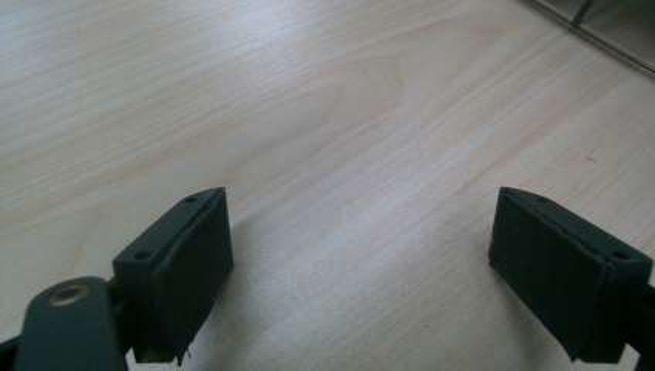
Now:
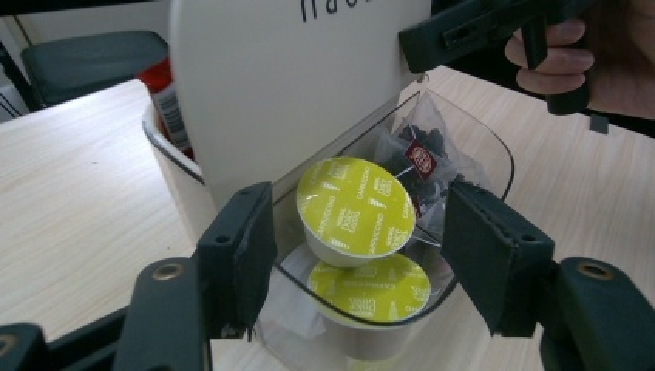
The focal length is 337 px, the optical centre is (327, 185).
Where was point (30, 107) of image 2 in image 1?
out of view
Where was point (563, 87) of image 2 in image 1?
out of view
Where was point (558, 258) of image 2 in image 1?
out of view
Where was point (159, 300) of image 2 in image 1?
on the gripper
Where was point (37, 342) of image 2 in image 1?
on the gripper
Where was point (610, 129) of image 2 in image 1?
out of view
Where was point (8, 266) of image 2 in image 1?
out of view
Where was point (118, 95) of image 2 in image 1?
out of view
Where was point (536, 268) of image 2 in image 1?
on the gripper
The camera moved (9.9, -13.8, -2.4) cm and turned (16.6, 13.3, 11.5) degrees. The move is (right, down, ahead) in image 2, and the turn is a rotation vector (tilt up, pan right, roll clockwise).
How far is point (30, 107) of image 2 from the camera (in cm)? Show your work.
Match in image 1: out of view, so can't triangulate
Depth by eye ≈ 83.8 cm
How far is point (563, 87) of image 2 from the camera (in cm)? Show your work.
Match in image 1: out of view, so can't triangulate
Depth by eye ≈ 21.5 cm
